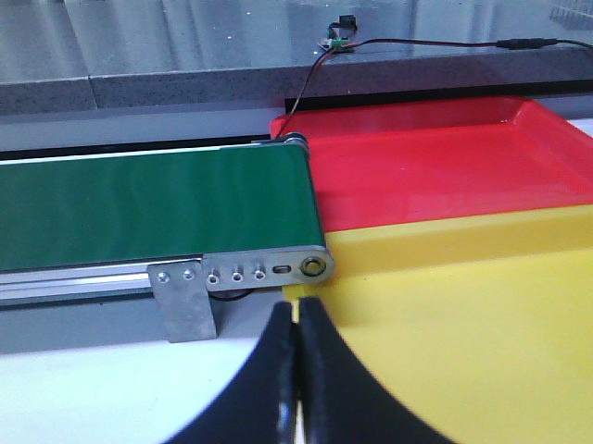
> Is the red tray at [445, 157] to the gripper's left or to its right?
right
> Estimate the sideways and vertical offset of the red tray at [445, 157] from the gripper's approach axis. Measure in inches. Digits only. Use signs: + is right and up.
6.5, -2.1
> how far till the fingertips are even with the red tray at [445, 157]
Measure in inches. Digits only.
16.2
